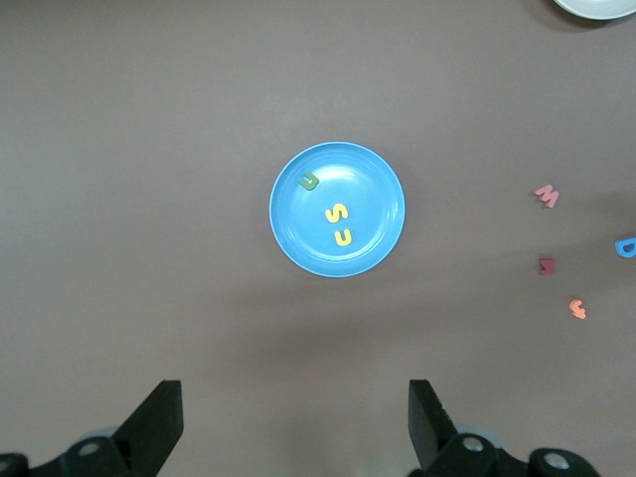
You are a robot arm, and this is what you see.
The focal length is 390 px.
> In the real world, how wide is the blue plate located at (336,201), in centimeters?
19.7
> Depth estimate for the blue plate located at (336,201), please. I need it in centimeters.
57.7
